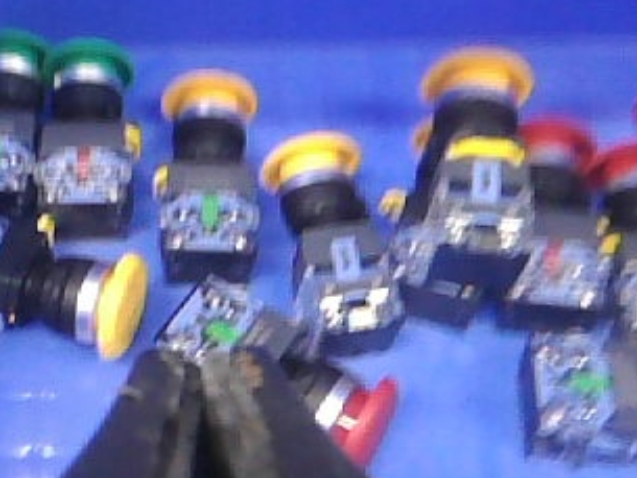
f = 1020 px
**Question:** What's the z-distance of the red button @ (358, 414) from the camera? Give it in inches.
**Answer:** ~13.4 in

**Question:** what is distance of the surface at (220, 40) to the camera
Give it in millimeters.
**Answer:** ~447 mm

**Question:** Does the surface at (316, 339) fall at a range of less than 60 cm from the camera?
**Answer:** yes

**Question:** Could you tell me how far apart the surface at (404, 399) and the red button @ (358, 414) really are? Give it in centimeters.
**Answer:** ~3.2 cm

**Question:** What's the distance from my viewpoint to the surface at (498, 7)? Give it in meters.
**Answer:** ~0.447 m

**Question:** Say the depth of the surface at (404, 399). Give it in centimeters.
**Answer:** ~36.7 cm

